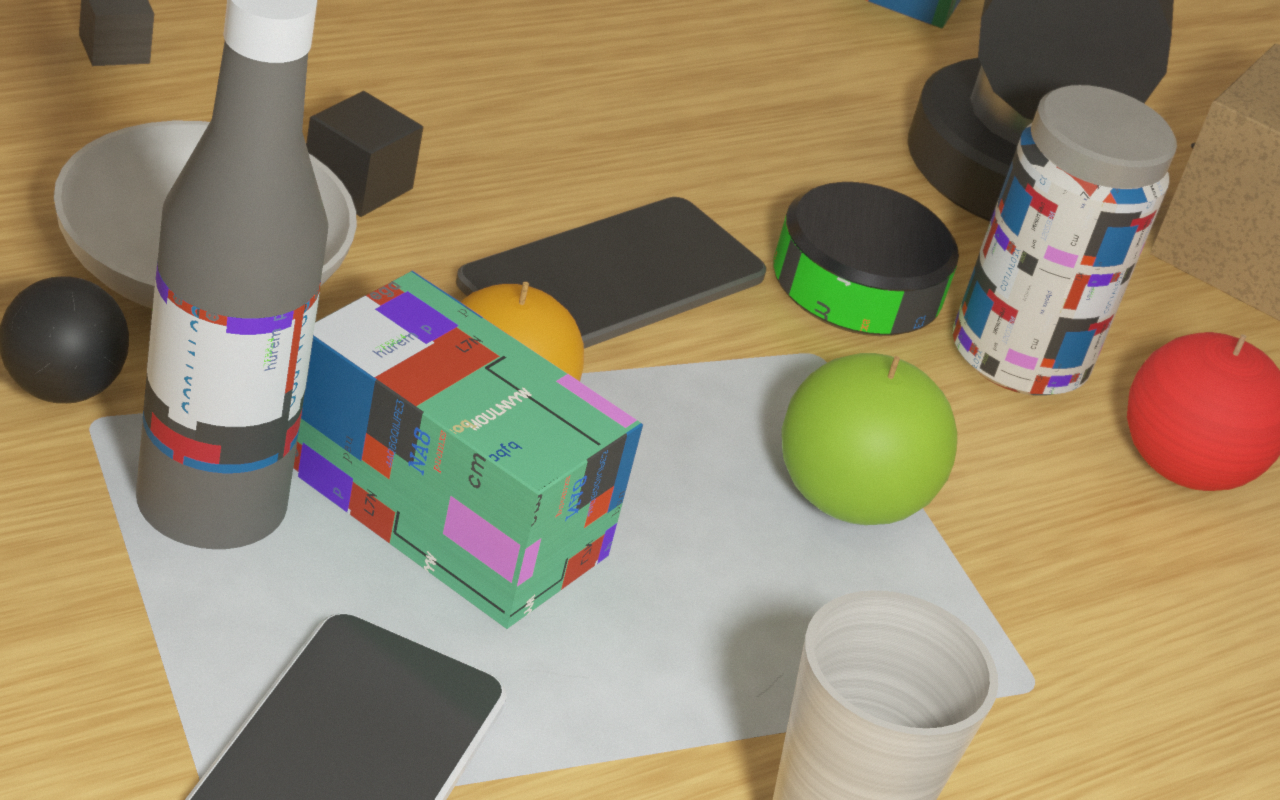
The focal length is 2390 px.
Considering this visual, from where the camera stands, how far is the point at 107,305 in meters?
0.959

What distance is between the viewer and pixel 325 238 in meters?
0.868

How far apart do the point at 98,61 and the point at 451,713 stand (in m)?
0.452

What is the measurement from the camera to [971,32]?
4.536 feet

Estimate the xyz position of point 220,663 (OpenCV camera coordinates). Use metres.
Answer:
(-0.156, 0.098, 0.885)

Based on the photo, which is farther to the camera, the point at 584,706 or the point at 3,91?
the point at 3,91

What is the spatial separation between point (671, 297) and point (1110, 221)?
20.3 cm

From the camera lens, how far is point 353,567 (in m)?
0.939

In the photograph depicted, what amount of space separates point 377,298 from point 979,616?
281 millimetres

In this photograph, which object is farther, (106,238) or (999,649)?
(106,238)

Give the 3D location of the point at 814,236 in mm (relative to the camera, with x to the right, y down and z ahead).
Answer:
(82, -77, 1122)

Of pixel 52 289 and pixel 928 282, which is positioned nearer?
pixel 52 289

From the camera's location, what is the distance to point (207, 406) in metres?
0.885

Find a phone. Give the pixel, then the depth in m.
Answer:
(626, 268), 1.118 m

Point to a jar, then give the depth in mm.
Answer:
(1064, 239), 1058 mm

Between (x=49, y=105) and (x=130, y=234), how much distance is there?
0.366 feet

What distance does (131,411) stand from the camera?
0.983 m

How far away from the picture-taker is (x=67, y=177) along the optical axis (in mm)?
1043

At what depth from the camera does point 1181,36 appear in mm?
1432
